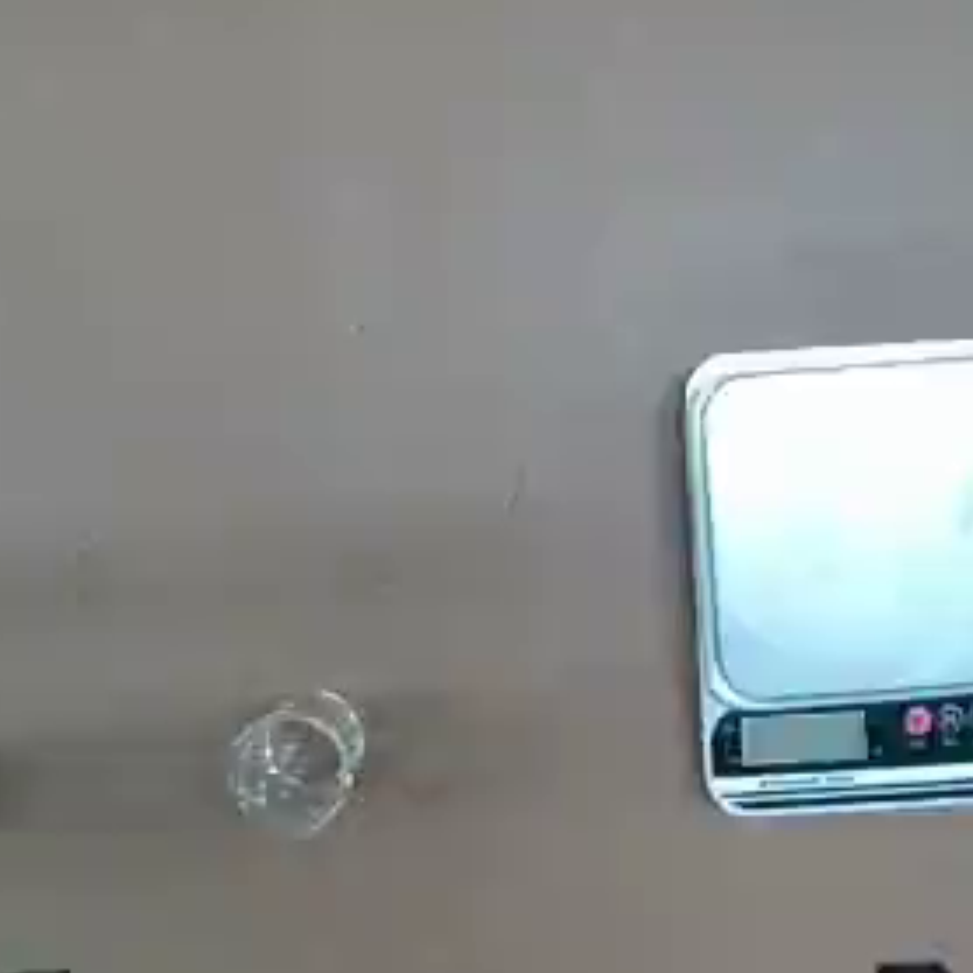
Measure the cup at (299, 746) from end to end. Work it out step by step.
Physical size ≈ 6.8 cm
Opposite edges: (272, 829), (318, 689)
Size in the image = √((318 − 272)² + (829 − 689)²) = 147 px
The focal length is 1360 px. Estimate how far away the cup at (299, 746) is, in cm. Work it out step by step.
Depth = focal length × physical size ÷ size in the image = 1360 × 6.8 ÷ 147 = 62.9 cm
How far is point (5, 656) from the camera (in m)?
0.608
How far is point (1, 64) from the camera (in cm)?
58.6
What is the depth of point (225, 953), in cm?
61.9
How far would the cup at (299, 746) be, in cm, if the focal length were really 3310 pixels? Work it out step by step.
Depth = focal length × physical size ÷ size in the image = 3310 × 6.8 ÷ 147 = 153.1 cm
